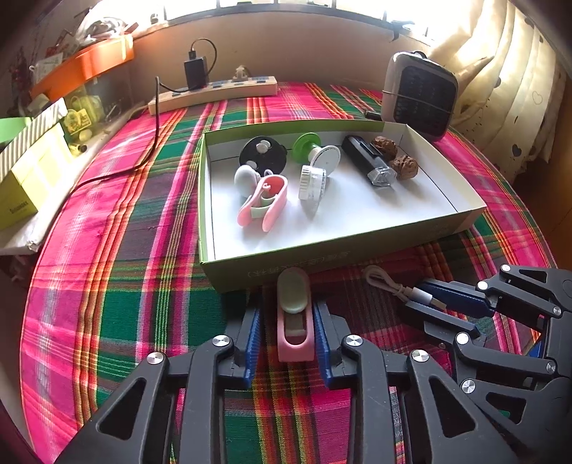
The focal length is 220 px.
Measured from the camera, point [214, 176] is 19 cm away.
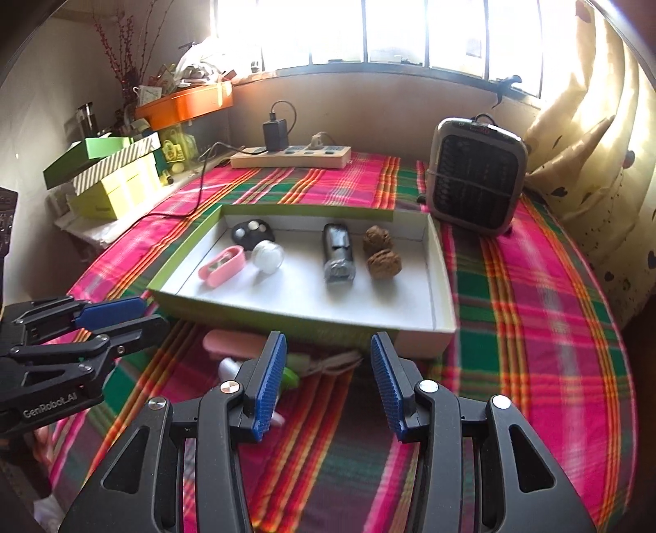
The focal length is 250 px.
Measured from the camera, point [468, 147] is 22 cm away.
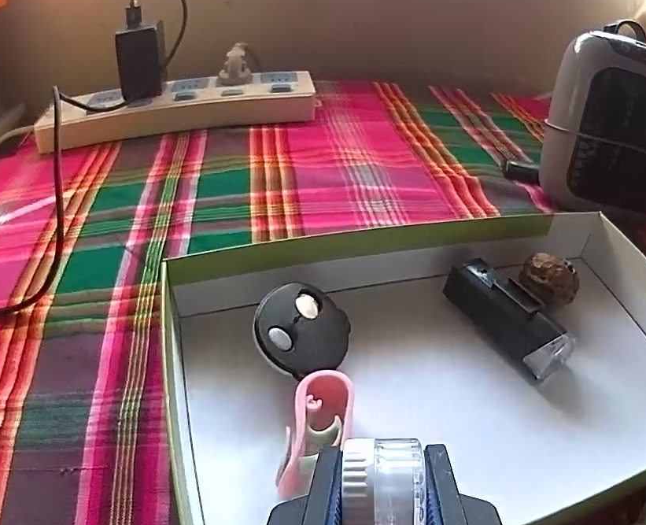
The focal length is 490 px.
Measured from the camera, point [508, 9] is 50 cm away.
